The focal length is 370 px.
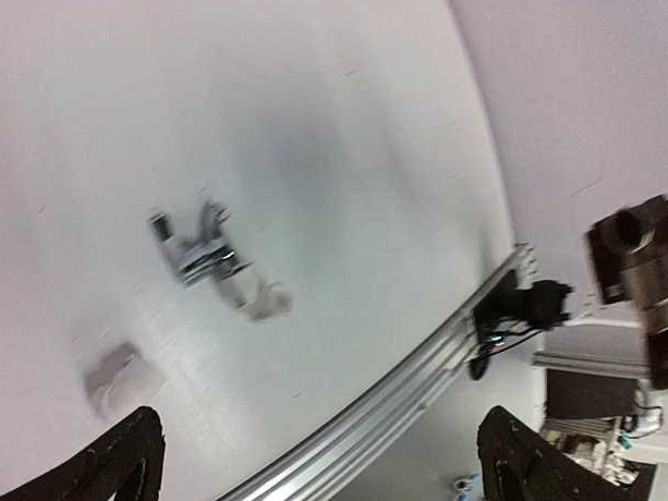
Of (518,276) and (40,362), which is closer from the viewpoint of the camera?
(40,362)

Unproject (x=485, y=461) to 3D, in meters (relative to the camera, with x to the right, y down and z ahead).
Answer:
(0.043, 0.060, 0.088)

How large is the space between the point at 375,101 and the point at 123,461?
1.624 feet

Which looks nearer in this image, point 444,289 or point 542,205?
point 444,289

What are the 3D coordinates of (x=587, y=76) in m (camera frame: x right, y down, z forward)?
(0.482, -0.323, 0.534)

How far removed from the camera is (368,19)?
479mm

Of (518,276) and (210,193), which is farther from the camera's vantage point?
(518,276)

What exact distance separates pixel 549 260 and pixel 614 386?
972mm

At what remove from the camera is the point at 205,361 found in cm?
32.8

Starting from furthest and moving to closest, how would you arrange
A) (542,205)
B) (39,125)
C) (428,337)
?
1. (542,205)
2. (428,337)
3. (39,125)

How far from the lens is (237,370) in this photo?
0.35 metres

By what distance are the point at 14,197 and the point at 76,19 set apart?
175 millimetres

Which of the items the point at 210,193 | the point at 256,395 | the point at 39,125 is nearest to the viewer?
the point at 39,125

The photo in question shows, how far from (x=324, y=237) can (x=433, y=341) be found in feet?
0.85

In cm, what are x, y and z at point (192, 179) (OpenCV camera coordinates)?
(-13.1, -6.6, 32.2)

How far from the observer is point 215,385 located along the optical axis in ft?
1.09

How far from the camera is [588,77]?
534 millimetres

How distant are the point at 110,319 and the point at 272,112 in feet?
0.87

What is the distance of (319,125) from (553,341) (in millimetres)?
771

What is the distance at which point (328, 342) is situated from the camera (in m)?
0.42

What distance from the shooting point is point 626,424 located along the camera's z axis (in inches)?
79.15

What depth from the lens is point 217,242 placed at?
1.052ft

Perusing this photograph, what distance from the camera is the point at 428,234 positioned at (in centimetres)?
55.0
